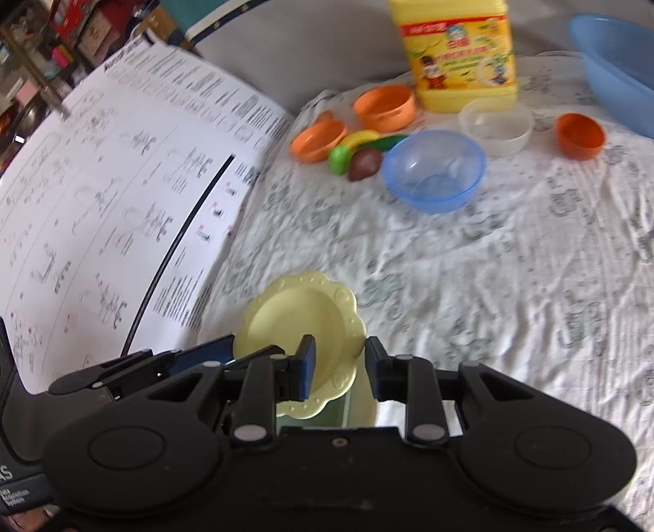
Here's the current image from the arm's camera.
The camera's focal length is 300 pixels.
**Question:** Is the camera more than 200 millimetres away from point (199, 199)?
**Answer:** Yep

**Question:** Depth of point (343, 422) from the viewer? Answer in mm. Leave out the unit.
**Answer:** 214

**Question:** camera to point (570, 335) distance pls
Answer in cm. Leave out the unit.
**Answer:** 19.0

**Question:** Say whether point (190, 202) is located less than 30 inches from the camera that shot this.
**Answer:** Yep

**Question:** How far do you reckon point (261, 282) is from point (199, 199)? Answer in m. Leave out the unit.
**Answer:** 0.216

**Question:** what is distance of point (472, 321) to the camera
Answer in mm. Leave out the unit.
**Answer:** 234

